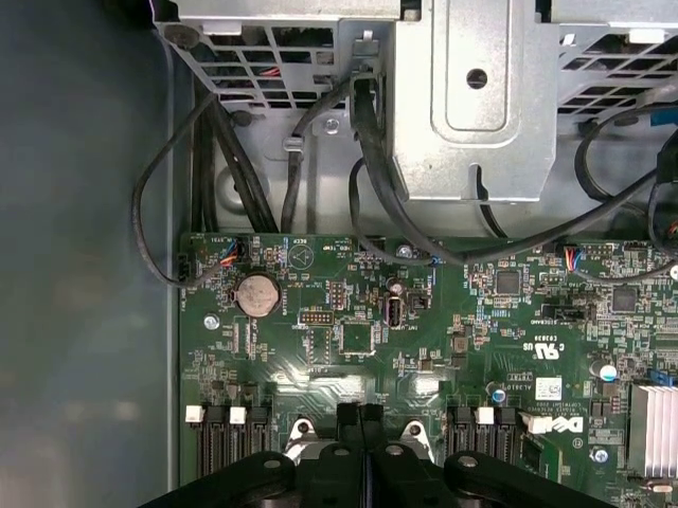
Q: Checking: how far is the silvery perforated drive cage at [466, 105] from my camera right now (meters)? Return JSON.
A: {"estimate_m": 0.123}
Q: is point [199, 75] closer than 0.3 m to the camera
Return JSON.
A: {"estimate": true}
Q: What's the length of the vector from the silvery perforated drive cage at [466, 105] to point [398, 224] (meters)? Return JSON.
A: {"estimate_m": 0.046}
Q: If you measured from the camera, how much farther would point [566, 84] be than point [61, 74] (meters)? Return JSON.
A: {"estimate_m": 0.049}
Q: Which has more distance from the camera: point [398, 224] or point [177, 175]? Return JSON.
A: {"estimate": "point [177, 175]"}
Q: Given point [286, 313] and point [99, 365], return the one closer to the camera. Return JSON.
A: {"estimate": "point [99, 365]"}
